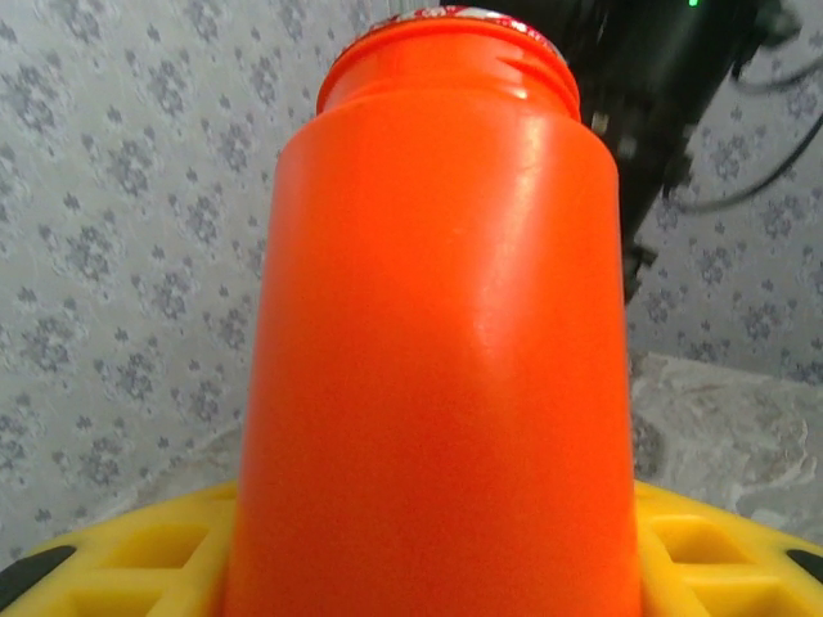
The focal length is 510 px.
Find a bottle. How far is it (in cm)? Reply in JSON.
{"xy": [437, 348], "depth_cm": 5.0}
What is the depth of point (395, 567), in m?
0.046
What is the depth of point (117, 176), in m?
0.463
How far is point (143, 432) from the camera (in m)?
0.516
